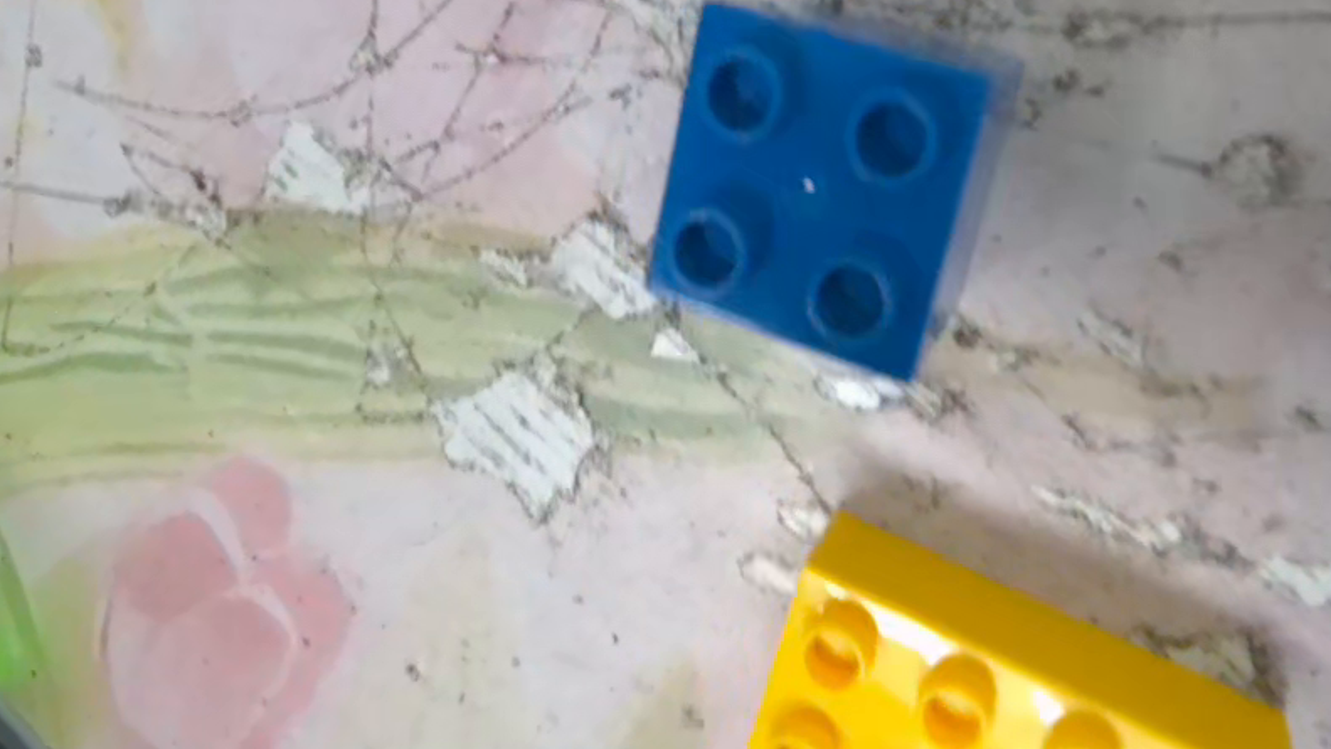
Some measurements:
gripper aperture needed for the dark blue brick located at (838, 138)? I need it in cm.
3.2 cm
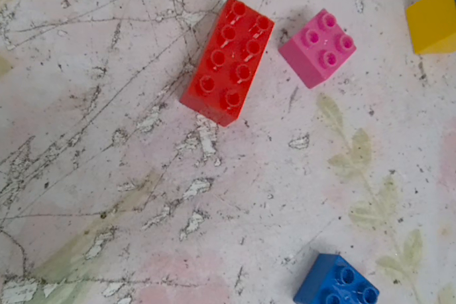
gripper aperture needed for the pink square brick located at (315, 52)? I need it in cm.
3.7 cm
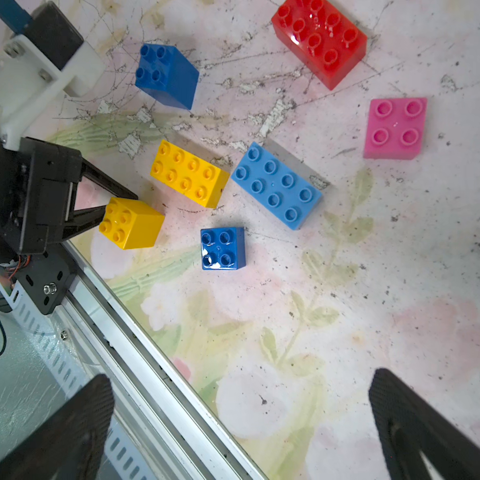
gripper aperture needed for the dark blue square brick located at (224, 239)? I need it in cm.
3.4 cm
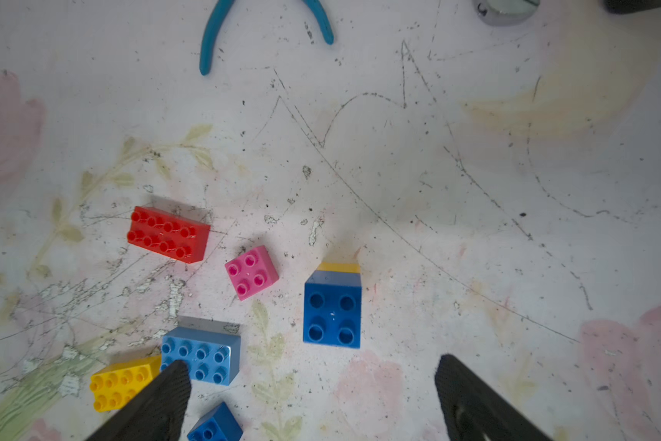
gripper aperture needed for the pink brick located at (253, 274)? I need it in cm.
3.6 cm
